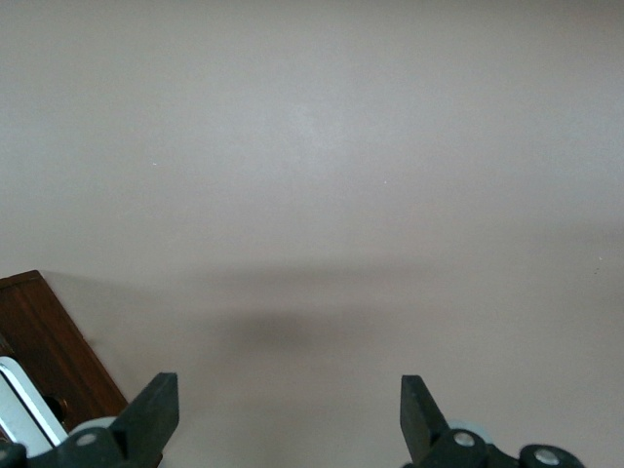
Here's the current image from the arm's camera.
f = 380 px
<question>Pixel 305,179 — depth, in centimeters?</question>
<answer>Maybe 55.6 centimeters.</answer>
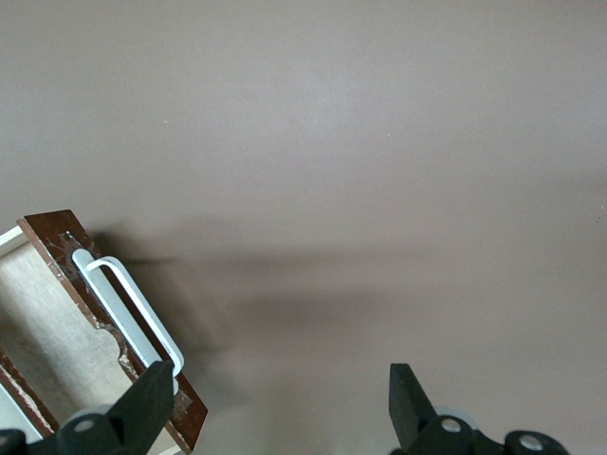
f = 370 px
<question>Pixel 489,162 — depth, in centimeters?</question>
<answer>Maybe 56.0 centimeters.</answer>
